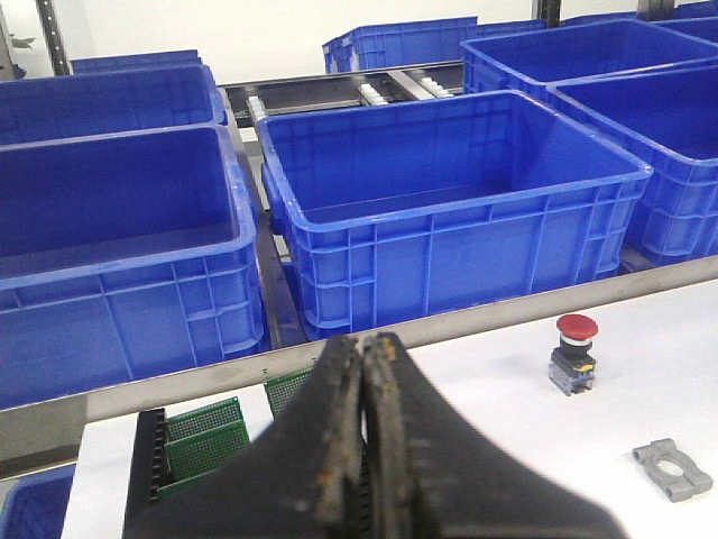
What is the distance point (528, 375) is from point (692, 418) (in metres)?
0.152

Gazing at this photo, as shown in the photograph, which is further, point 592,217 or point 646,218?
point 646,218

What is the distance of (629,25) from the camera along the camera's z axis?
1.211 m

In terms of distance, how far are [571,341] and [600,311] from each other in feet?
0.584

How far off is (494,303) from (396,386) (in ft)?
1.953

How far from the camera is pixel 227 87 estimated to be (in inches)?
54.46

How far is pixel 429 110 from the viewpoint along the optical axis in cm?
84.5

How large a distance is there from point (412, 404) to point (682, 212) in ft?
2.382

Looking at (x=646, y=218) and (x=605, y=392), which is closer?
(x=605, y=392)

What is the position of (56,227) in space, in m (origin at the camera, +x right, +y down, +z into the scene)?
(-0.421, -0.024, 0.770)

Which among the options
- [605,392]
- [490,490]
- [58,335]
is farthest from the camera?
[605,392]

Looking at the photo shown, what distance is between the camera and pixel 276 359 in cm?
60.4

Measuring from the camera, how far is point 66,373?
55.1 centimetres

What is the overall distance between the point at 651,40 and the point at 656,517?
1.041 meters

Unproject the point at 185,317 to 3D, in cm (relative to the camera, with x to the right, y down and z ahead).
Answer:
(-17.3, 7.2, 54.9)

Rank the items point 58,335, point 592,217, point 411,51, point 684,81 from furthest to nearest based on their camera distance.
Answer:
point 411,51, point 684,81, point 592,217, point 58,335

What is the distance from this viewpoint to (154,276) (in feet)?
1.692

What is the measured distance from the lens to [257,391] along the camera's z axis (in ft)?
1.954

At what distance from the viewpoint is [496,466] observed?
67 mm

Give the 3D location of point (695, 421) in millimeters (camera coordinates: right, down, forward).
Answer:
(316, 167, 524)

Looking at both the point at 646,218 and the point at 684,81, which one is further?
the point at 684,81

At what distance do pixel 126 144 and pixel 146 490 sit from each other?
0.502 m

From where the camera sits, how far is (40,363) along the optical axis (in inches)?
21.10
